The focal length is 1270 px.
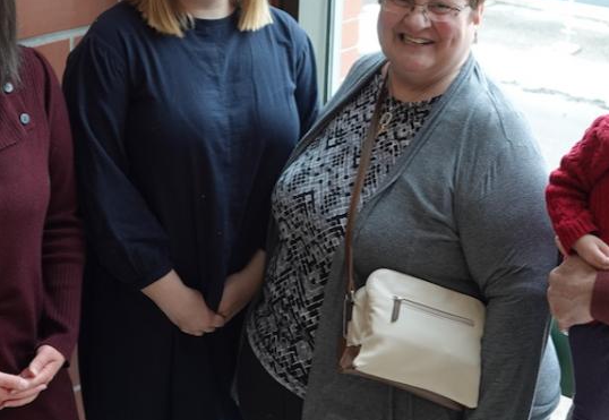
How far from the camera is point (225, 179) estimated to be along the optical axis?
2.29 metres

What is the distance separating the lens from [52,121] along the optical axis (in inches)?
87.1

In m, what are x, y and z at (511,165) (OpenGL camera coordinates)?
(0.32, 0.07, -1.96)

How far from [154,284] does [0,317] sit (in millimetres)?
285

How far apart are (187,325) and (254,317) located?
0.13 m

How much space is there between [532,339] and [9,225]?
88 centimetres

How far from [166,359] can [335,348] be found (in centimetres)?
48

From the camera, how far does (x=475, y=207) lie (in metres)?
1.95

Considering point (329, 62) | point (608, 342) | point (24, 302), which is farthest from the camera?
point (329, 62)

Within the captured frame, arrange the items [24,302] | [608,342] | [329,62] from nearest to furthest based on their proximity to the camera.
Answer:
[608,342] → [24,302] → [329,62]

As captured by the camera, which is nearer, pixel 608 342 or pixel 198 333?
pixel 608 342

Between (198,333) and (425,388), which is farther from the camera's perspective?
(198,333)

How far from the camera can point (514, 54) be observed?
99.4 inches

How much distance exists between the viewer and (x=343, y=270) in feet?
6.74

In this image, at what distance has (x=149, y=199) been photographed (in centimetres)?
232

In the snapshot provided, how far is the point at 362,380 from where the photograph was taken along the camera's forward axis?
2.07 meters

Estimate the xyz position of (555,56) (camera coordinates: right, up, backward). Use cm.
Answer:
(48, 30, -246)

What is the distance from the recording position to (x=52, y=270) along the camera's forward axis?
229cm

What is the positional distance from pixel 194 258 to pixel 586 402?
78 cm

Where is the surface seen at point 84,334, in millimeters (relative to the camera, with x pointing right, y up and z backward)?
(-435, -246, -2494)

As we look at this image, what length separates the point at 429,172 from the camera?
199cm

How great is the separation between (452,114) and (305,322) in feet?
1.42

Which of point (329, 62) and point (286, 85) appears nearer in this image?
point (286, 85)
